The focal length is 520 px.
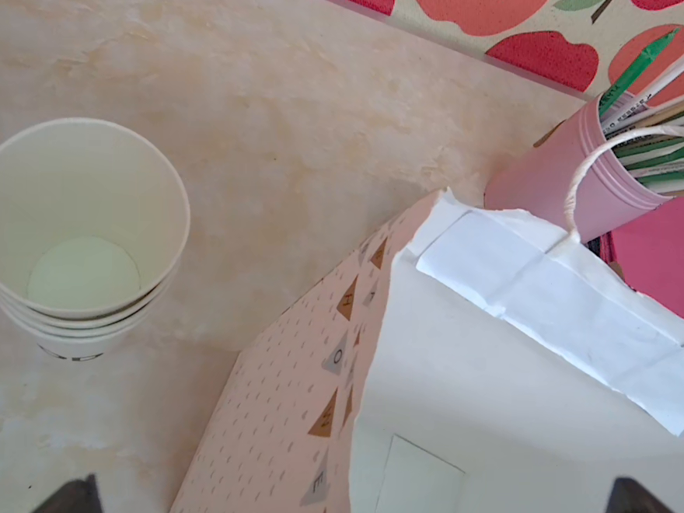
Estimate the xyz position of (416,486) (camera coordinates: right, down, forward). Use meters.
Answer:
(0.058, 0.166, 0.425)

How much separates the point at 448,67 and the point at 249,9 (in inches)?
9.67

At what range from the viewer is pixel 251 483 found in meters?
0.214

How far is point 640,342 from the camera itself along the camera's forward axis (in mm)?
222

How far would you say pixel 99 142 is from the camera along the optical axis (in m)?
0.252

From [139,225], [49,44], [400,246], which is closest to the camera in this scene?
[400,246]

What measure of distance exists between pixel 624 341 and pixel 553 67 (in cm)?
59.5

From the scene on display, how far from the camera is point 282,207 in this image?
17.98 inches

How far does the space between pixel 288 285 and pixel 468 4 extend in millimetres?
416

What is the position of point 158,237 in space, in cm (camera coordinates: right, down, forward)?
(-9.9, -1.1, 28.5)

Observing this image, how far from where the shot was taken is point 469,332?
26.1 cm

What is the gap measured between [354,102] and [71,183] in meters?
0.324

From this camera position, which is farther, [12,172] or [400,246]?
[12,172]

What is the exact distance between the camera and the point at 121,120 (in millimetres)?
420

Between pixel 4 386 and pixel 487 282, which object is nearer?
pixel 487 282

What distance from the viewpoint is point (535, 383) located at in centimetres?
28.2

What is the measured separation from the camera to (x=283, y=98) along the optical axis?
497 mm

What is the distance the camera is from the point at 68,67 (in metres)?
0.417

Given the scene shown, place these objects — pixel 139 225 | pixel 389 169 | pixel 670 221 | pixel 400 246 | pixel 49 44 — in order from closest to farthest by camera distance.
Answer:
pixel 400 246 → pixel 139 225 → pixel 49 44 → pixel 389 169 → pixel 670 221

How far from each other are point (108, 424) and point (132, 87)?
0.251 meters

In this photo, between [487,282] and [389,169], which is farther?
[389,169]

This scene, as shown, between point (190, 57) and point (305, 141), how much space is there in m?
0.127

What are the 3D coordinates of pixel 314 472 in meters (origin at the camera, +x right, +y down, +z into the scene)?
(-0.008, 0.059, 0.160)
